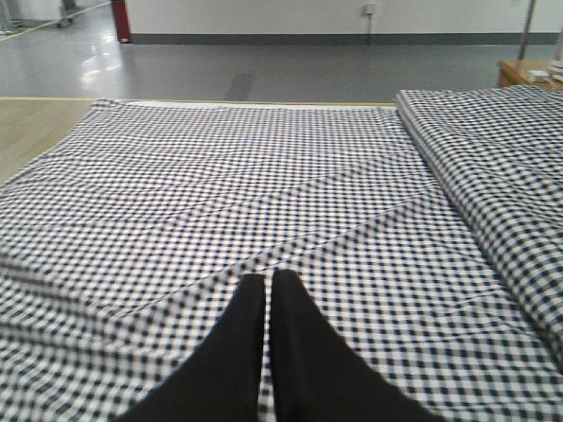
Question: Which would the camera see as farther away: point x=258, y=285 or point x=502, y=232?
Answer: Point x=502, y=232.

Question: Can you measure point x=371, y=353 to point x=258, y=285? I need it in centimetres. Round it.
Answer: About 60 centimetres.

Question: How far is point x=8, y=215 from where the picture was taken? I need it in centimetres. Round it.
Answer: About 99 centimetres.

